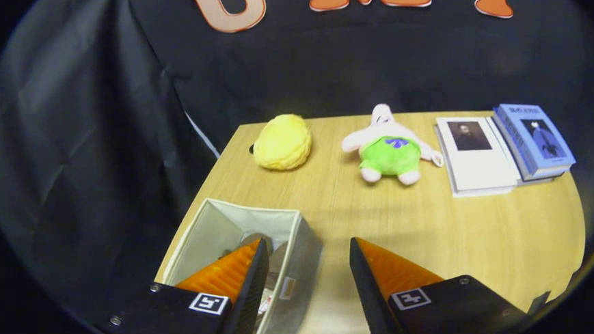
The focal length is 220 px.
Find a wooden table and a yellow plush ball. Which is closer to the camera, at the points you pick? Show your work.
Wooden table: at (478, 236), depth ≈ 32.4 cm
Yellow plush ball: at (283, 143), depth ≈ 56.1 cm
Depths: 32.4 < 56.1
Closer: wooden table
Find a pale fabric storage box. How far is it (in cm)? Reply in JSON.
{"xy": [281, 221], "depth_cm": 34.5}
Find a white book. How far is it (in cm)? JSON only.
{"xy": [476, 155], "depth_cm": 44.1}
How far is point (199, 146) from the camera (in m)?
1.062
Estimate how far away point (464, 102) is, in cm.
64.7
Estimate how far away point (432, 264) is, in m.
0.321
